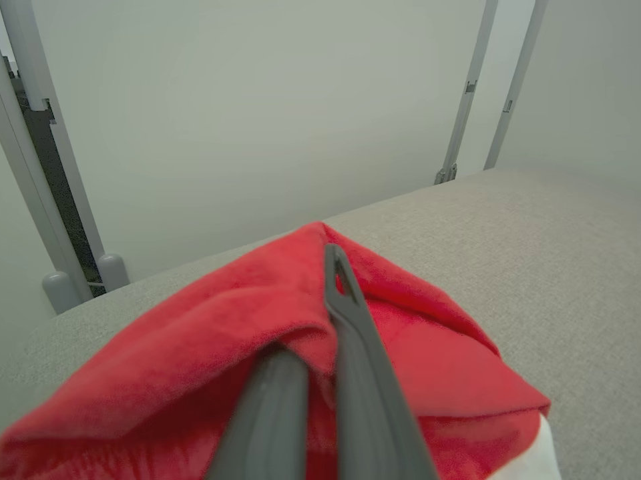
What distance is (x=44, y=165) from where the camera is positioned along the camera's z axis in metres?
0.452

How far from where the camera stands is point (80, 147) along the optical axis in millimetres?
467

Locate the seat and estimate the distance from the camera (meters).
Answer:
[601,280], 0.361 meters

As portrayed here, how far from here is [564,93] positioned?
31.19 inches

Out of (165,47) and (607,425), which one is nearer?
(607,425)

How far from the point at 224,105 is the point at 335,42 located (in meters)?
0.266

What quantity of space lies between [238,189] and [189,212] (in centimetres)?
10.8

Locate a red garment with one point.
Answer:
(220, 346)

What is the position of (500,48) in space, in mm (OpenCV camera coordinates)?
(510, -546, 892)

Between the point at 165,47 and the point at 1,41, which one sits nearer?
the point at 1,41

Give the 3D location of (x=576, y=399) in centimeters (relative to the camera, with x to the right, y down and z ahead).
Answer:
(19.4, 12.1, 23.6)

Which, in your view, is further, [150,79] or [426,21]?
[426,21]

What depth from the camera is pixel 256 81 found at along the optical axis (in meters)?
0.582

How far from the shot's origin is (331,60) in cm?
65.7

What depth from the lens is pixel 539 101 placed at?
33.46 inches

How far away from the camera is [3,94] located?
0.387 m

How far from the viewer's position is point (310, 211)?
834 millimetres

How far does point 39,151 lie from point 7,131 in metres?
0.043

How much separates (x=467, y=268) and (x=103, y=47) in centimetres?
54.9
